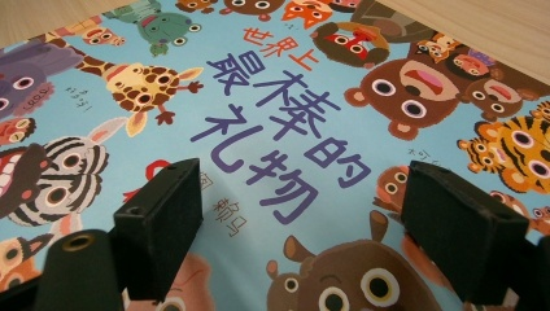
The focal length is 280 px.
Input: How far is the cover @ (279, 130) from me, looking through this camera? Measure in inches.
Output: 4.9 in
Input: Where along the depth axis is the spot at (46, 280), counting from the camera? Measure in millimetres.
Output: 46 mm
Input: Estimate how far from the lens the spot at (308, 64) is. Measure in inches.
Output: 5.9 in
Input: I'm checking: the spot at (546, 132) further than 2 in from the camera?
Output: Yep
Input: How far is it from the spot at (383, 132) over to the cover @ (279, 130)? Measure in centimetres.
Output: 4.6 cm
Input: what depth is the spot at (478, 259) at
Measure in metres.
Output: 0.061 m
